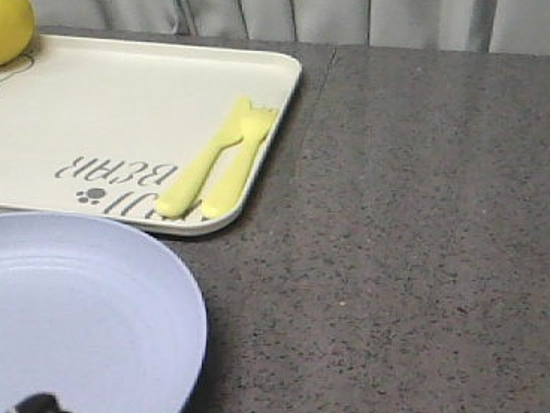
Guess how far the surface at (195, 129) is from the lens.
58.1 cm
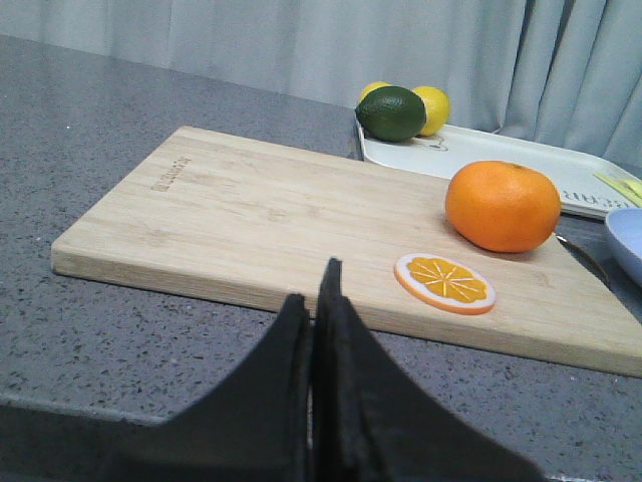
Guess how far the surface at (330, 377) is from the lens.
9.4 cm
